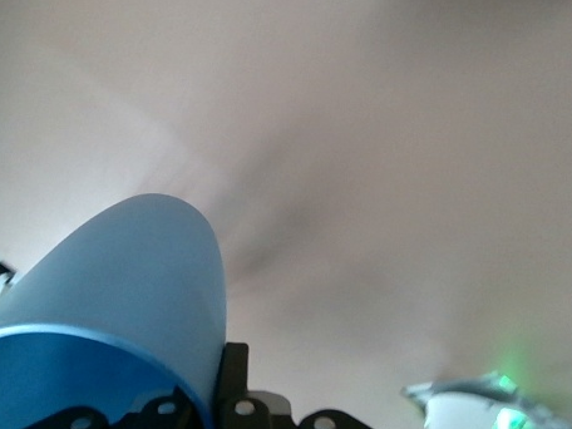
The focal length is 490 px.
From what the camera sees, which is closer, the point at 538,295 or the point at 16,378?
the point at 16,378

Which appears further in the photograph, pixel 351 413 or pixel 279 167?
pixel 351 413

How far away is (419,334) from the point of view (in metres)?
0.733

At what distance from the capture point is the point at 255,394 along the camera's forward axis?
0.138m

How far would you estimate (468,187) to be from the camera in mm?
507

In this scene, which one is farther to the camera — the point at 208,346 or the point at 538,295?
the point at 538,295

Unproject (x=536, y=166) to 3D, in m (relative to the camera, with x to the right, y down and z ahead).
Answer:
(0.231, -0.045, 0.462)

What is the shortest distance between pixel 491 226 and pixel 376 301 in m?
0.228

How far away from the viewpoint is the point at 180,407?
119 mm

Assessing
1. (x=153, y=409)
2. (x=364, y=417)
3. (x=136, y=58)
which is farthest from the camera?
(x=364, y=417)

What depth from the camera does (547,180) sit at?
469mm

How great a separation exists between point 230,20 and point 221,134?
0.150 m

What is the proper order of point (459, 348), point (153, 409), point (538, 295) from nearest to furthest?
point (153, 409), point (538, 295), point (459, 348)

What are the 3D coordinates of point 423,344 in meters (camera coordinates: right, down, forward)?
(0.204, 0.194, 0.749)

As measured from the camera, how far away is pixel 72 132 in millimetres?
674

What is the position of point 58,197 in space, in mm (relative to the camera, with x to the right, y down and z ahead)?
(-400, -30, 826)

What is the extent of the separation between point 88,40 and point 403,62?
13.94 inches

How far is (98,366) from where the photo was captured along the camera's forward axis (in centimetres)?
18.2

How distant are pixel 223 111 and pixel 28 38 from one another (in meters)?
0.267

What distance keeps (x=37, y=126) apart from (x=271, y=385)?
2.411 feet

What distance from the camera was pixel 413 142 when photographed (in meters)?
0.489

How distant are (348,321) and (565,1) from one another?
54.4cm

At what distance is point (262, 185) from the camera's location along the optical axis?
2.019ft
